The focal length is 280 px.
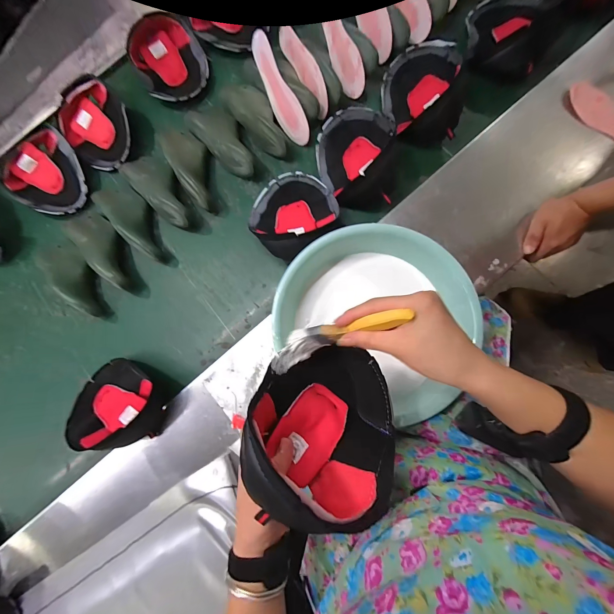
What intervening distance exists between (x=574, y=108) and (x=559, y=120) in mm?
32

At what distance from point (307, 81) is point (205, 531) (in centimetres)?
93.2

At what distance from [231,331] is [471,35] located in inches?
31.98

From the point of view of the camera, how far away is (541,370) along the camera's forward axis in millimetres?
1150

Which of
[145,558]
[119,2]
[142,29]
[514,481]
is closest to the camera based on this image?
[514,481]

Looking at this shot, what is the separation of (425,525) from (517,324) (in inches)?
47.94

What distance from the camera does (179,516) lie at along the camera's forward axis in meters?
0.512

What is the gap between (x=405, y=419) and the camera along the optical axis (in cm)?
40.2

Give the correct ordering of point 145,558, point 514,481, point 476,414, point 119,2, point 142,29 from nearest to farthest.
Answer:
1. point 476,414
2. point 514,481
3. point 145,558
4. point 142,29
5. point 119,2

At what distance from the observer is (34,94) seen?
0.725 m

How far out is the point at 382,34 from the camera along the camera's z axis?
62.6 centimetres

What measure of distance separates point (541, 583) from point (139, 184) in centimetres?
78.6

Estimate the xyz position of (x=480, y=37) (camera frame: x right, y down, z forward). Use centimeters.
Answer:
(37.9, -59.0, 61.1)

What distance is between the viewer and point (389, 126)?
0.537 m

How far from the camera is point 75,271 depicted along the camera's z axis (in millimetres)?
601

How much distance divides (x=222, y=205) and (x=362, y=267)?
14.14 inches

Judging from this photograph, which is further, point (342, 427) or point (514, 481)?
point (514, 481)

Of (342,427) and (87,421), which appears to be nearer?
(342,427)

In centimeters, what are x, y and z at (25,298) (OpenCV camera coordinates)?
(-66.3, -1.9, 65.9)

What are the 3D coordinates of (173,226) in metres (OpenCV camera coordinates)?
(-0.312, -0.189, 0.655)

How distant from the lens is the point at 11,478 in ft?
1.966

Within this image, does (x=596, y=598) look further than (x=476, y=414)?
No

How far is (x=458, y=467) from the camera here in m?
0.342
